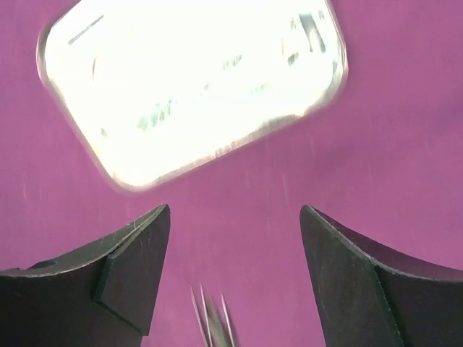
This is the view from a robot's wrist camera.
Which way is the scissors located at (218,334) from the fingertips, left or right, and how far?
2.1 cm to the left

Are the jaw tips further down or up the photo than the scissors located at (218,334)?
up

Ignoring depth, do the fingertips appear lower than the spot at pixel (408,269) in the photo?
no

